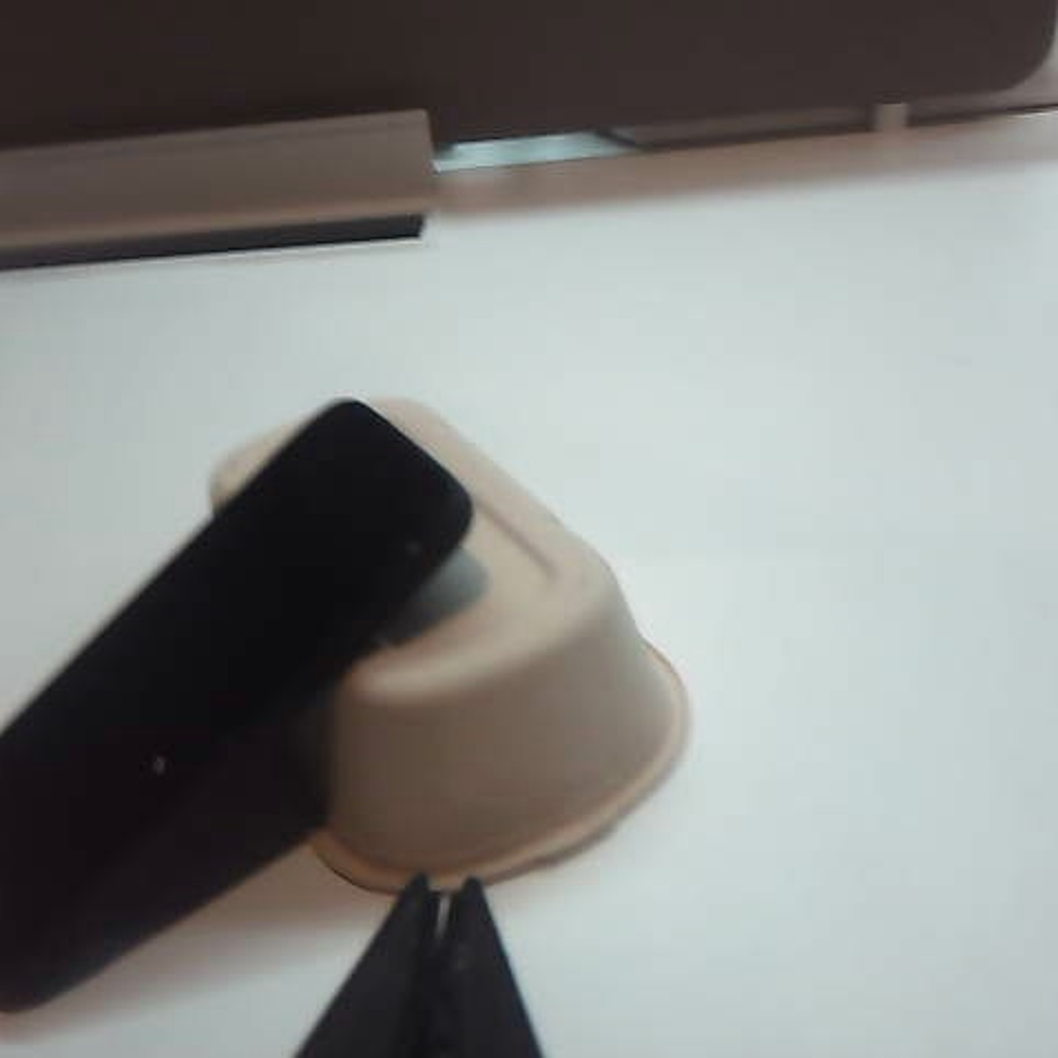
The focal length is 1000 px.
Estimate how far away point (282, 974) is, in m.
0.239
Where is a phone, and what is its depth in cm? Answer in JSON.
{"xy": [158, 773], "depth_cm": 24.1}
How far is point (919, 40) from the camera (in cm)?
69.1
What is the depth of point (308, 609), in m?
0.254
